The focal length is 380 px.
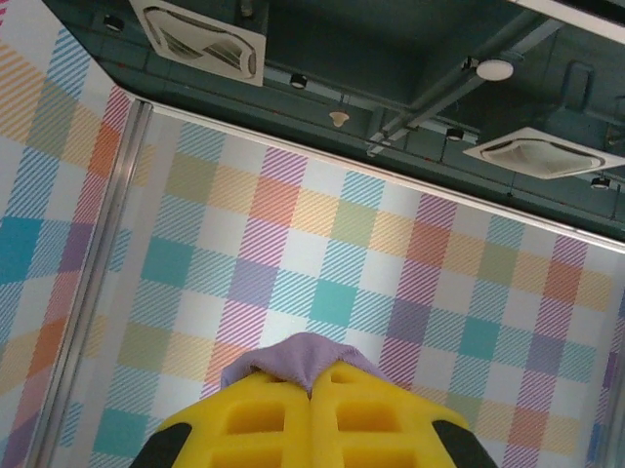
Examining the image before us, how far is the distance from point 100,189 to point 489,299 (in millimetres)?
836

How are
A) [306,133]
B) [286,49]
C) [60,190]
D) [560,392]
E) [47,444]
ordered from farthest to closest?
[306,133] → [286,49] → [560,392] → [47,444] → [60,190]

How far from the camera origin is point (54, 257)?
1.927 ft

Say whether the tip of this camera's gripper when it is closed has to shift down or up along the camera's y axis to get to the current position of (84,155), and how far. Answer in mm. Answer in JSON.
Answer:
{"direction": "up", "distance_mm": 161}

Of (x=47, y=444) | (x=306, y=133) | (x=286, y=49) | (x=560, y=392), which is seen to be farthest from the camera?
(x=306, y=133)

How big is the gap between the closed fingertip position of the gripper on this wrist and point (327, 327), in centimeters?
73.2

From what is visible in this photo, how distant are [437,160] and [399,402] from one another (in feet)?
12.21

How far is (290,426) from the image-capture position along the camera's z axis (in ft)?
0.20

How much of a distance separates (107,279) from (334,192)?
19.00 inches

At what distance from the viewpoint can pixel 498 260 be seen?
0.86m

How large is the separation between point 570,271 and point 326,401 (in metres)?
1.03

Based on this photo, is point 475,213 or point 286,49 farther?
point 286,49

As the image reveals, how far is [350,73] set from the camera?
282.4 cm

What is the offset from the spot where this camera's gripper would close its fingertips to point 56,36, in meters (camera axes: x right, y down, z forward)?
(-0.302, -0.274, 0.363)

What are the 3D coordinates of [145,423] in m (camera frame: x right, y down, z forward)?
(-0.318, 0.373, 0.752)

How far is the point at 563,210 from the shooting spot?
3578 millimetres

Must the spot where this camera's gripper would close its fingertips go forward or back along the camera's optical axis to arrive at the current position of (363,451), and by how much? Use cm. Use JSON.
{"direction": "back", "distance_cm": 3.5}

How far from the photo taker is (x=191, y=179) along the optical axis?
2.508ft

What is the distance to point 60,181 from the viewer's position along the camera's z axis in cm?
54.6

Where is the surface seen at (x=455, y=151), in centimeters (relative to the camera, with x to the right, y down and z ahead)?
(137.2, -77.5, 352.8)

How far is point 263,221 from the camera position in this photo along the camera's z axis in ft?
2.58

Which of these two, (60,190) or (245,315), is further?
(245,315)

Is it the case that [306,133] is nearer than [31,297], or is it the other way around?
[31,297]

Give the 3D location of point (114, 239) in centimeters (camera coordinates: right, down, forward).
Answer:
(-36.9, 0.8, 73.3)

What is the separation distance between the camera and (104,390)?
0.74m

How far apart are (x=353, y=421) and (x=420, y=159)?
365.1 cm

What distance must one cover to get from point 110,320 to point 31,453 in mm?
264
